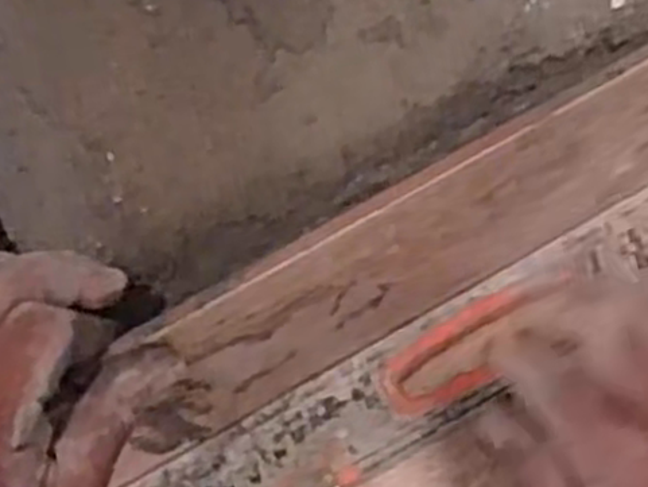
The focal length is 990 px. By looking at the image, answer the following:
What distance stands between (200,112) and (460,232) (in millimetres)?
121

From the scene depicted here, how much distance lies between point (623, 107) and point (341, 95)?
0.114 metres

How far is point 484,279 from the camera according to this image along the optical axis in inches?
20.69

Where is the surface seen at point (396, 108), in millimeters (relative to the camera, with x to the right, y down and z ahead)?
(31, -54, 402)

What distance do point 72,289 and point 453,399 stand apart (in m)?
0.237

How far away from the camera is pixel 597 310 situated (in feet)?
1.284

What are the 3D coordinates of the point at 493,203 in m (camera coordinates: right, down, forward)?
(0.073, -0.017, 0.418)

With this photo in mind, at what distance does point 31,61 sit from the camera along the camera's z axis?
1.367ft

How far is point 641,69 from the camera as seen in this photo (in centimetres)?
36.6

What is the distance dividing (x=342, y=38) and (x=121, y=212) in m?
0.111

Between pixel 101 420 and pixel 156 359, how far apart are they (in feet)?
0.093

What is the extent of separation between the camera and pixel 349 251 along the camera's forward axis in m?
0.378

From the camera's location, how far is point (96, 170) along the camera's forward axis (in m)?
0.402

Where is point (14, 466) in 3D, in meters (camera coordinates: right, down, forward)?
(-0.090, 0.066, 0.301)

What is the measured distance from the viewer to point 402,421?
519 mm

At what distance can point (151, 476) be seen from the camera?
52.8 centimetres

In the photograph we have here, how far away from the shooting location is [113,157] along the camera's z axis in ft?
1.320
